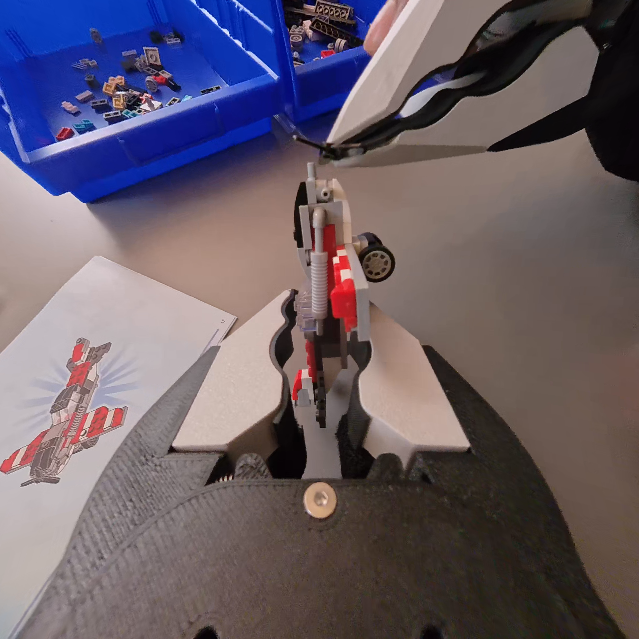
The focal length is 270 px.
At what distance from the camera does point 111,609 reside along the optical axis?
0.127ft

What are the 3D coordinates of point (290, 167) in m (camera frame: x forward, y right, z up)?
(0.259, -0.028, 0.147)

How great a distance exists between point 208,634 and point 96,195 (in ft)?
0.982

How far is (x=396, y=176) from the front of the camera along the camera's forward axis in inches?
10.15

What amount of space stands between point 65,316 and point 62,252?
0.195 feet

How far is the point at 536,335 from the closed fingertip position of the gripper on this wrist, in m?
0.168

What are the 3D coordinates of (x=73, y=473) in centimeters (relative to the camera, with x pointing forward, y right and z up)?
(15.2, -14.0, -8.7)

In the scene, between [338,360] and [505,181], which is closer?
[338,360]

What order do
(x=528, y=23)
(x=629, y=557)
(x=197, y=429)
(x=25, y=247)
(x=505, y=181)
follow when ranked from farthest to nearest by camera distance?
1. (x=505, y=181)
2. (x=25, y=247)
3. (x=629, y=557)
4. (x=528, y=23)
5. (x=197, y=429)

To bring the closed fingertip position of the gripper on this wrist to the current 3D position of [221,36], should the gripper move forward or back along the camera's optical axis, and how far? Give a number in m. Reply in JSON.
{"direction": "forward", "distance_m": 0.108}

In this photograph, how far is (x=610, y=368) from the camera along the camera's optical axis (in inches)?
7.41

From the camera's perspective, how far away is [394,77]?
0.091 m

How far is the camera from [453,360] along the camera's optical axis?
187 mm

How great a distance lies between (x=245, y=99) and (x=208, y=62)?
16.7 cm

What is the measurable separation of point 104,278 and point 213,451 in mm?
208

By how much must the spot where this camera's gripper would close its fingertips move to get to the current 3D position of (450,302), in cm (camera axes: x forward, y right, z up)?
(5.3, 10.0, -0.3)

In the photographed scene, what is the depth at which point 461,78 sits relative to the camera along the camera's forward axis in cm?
11.5

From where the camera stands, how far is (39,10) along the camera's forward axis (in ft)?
0.963

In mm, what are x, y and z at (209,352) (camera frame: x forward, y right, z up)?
(91, -37, -11)

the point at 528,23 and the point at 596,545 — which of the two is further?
the point at 596,545

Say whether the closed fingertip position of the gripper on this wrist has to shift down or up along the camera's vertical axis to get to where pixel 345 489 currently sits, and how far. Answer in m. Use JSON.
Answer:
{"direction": "down", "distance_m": 0.049}

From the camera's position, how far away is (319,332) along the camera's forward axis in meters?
0.113

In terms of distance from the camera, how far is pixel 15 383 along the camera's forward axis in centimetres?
17.1

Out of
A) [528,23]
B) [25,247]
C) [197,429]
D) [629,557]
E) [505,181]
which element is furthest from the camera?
[505,181]

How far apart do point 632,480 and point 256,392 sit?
23.5cm

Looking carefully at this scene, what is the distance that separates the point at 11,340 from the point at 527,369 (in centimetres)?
35.5

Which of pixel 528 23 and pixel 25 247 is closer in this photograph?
pixel 528 23
